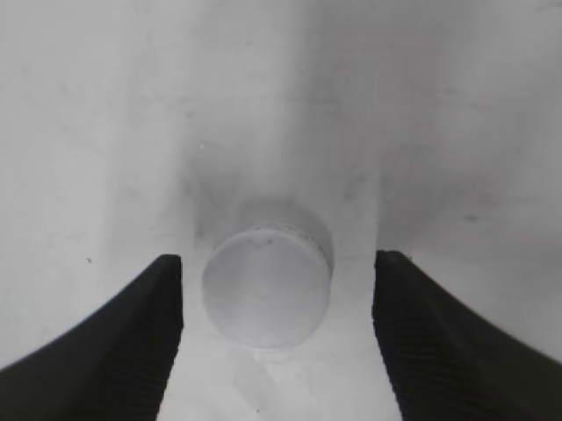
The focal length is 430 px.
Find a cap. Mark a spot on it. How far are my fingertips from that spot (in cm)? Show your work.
Where the fingertips would meet: at (278, 285), depth ≈ 12.1 cm
Cap: at (267, 284), depth ≈ 13.7 cm
Ahead = object depth - fingertip depth = 13.7 - 12.1 = 1.6 cm
Right of the fingertips ≈ -0.4 cm
Down from the fingertips ≈ 0.3 cm
Distance = √(ahead² + right² + down²) = √(1.6² + (-0.4)² + 0.3²) = 1.7 cm
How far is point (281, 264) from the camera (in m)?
0.136
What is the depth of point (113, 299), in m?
0.092
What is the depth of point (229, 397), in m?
0.146
